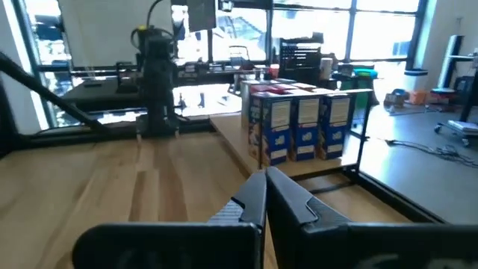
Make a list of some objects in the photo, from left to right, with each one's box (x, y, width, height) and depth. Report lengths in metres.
white board: [59, 0, 114, 67]; 2.779 m
wooden shelf board: [211, 114, 147, 63]; 0.658 m
blue cereal box: [248, 92, 43, 74]; 0.402 m
blue cereal box: [287, 90, 33, 71]; 0.423 m
blue cereal box: [318, 94, 33, 66]; 0.428 m
black cable: [373, 137, 105, 32]; 2.571 m
orange box: [409, 90, 18, 15]; 4.472 m
wheeled stand: [434, 123, 44, 24]; 2.834 m

